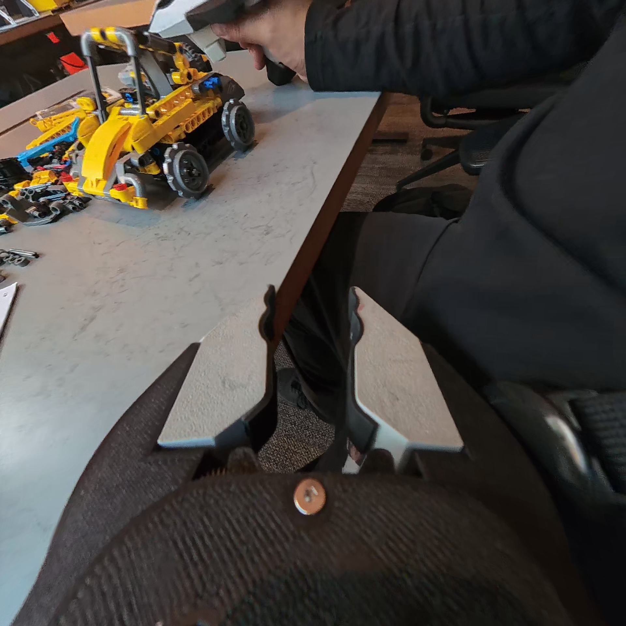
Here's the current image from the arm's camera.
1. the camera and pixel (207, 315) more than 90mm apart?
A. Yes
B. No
A. Yes
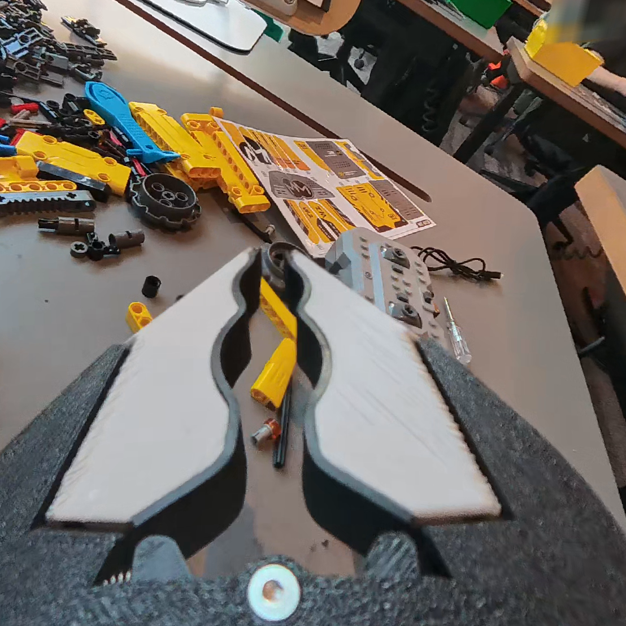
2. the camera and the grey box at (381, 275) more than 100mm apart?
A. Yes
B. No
A. Yes
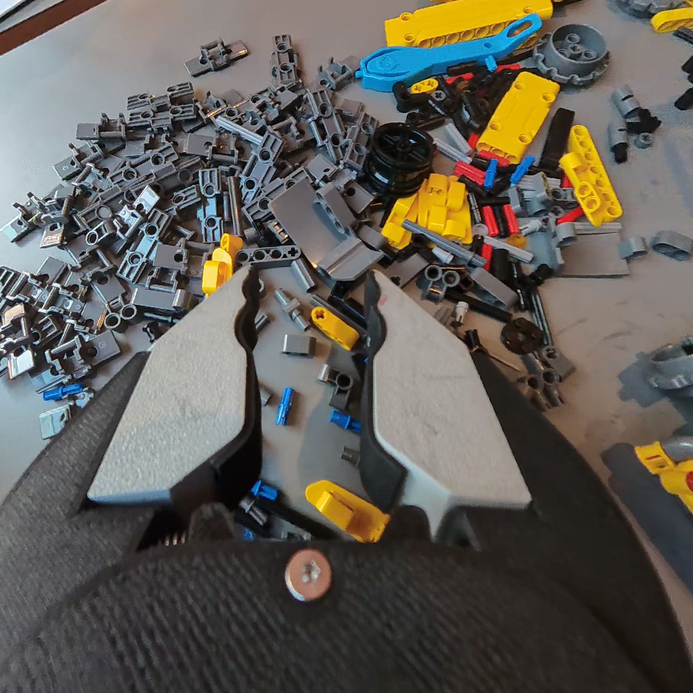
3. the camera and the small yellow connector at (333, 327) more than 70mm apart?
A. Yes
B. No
A. Yes
